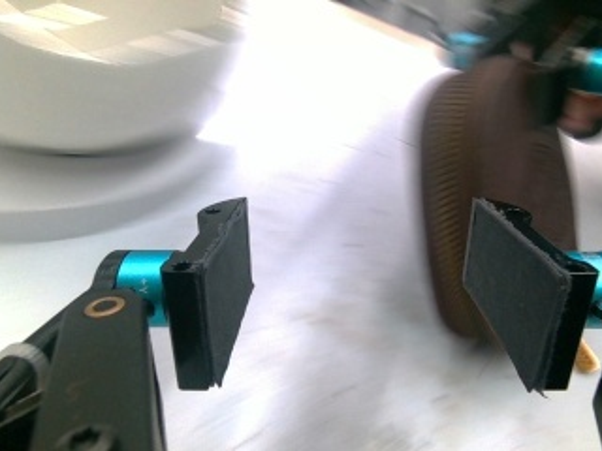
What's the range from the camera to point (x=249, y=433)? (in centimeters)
~12.5 centimeters

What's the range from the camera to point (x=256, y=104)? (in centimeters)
~26.8 centimeters

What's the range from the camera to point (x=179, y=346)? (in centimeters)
~7.6 centimeters

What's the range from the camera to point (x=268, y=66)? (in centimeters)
~31.4 centimeters

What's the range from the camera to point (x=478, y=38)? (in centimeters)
~20.4 centimeters

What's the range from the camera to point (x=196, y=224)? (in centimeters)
~18.0 centimeters

